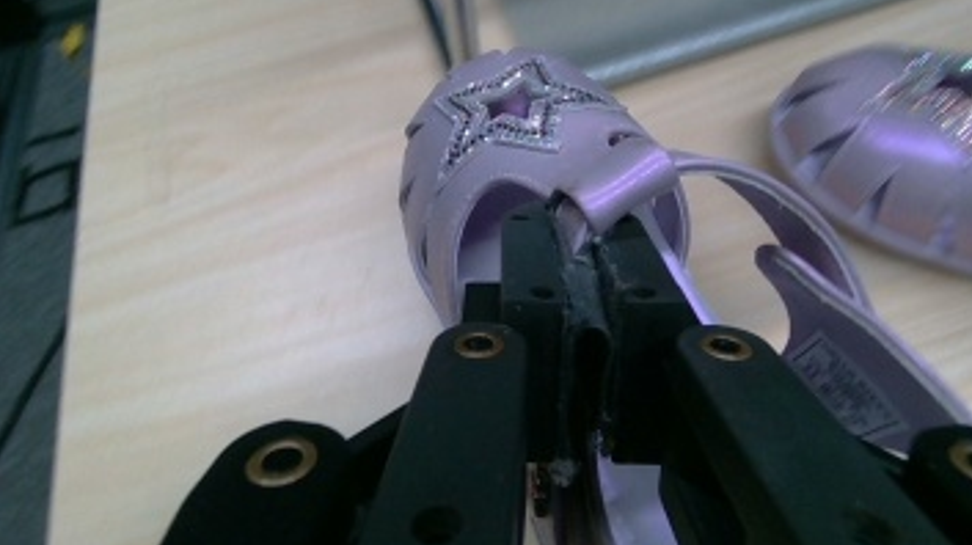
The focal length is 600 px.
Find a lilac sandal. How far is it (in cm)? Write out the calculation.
Location: (937, 144)
Edges: (923, 257), (971, 57)
Size in pixels = sqrt((971 - 923)^2 + (257 - 57)^2) = 206 px
True size: about 6.1 cm
Depth = focal length * true size / size in pixels = 600 * 6.1 / 206 = 17.8 cm
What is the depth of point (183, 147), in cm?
25.0
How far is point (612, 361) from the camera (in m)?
0.082
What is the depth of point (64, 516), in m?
0.177
